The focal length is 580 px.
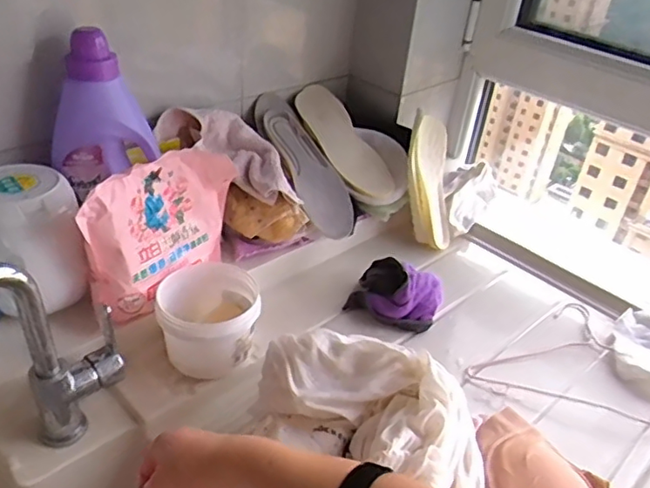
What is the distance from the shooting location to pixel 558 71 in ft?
3.288

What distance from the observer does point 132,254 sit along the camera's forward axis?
2.240 ft

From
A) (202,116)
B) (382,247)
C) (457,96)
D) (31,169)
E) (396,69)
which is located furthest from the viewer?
(457,96)

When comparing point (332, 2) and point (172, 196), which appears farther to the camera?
point (332, 2)

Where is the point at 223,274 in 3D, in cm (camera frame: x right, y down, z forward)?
(-13.6, 4.1, 77.6)

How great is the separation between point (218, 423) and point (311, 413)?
0.179m

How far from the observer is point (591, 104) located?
38.45 inches

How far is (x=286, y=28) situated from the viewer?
1218 millimetres

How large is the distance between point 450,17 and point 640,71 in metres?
0.385

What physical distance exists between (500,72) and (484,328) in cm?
51.2

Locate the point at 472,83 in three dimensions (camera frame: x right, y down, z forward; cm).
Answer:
(30.0, -32.7, 118.1)

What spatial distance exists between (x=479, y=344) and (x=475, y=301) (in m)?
0.127

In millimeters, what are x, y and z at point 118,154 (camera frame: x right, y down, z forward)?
(-272, -118, 768)

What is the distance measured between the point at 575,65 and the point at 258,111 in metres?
0.533

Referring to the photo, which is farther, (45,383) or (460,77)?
(460,77)

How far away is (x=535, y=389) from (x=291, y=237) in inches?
15.60

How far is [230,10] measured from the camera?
51.81 inches

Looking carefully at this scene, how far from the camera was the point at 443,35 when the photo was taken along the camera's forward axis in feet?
3.831

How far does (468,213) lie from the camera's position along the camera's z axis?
42.06 inches

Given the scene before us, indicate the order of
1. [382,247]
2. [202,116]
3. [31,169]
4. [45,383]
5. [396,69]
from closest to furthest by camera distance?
1. [45,383]
2. [31,169]
3. [202,116]
4. [382,247]
5. [396,69]

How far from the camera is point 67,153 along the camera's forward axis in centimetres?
74.4

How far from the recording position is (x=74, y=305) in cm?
73.0

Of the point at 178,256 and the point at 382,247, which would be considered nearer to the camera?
the point at 178,256
